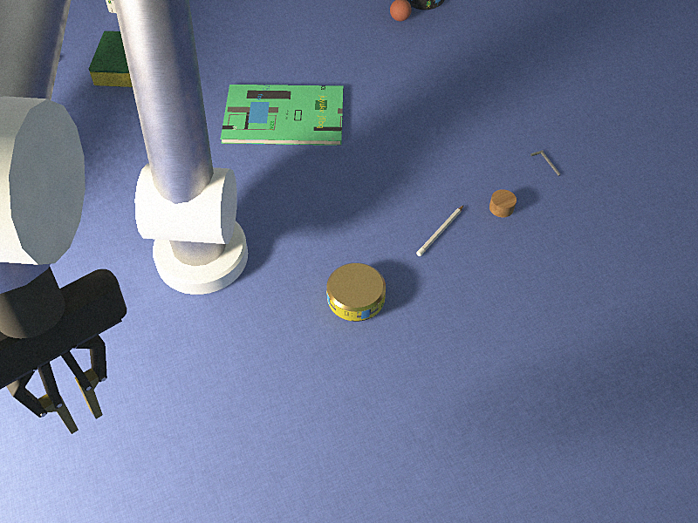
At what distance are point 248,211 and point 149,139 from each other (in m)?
0.293

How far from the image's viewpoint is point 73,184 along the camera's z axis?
49.8 cm

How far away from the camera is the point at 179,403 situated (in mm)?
970

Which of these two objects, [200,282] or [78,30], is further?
[78,30]

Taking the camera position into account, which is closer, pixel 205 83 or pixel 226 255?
pixel 226 255

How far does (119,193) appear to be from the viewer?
1.189m

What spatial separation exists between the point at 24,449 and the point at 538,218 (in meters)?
0.815

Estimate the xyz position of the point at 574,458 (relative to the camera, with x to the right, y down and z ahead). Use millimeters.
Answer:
(288, 251, 927)

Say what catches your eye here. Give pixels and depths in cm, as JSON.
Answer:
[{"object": "pencil", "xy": [439, 231], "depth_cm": 113.4}, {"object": "book", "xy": [283, 115], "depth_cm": 128.3}]

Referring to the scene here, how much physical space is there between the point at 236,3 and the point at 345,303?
78.8 cm

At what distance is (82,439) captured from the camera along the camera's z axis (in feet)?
3.080

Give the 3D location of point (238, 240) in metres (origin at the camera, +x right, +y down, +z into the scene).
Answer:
(-0.165, -0.032, 1.088)

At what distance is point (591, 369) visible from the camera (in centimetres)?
100.2

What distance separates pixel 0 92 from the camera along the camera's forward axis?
45.1 cm

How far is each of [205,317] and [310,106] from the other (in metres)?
0.456

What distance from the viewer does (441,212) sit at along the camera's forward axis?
1167mm

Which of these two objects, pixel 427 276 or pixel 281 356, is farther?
pixel 427 276

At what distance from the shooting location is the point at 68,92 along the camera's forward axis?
1332 mm
